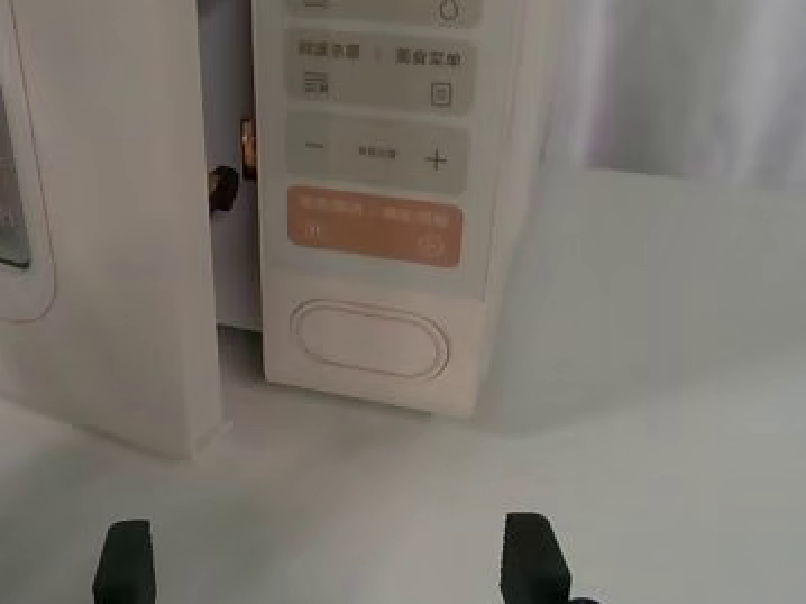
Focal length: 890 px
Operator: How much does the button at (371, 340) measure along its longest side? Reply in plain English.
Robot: It comes to about 5.5 centimeters.
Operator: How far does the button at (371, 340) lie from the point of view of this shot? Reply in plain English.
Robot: Estimated at 31.5 centimeters.
